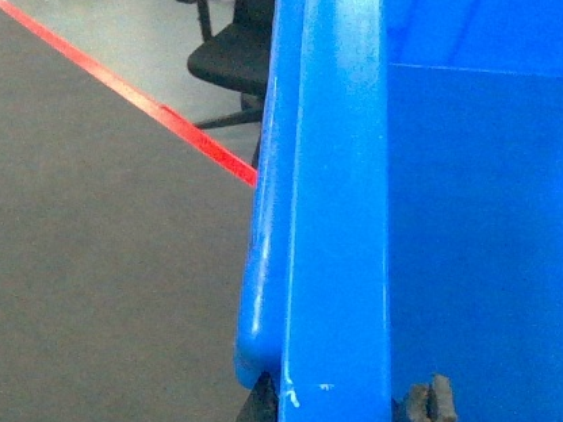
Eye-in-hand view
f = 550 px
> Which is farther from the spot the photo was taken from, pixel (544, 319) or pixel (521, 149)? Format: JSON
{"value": "pixel (521, 149)"}
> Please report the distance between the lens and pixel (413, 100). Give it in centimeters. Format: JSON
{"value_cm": 29.9}
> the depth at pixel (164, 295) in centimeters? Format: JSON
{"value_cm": 49.6}
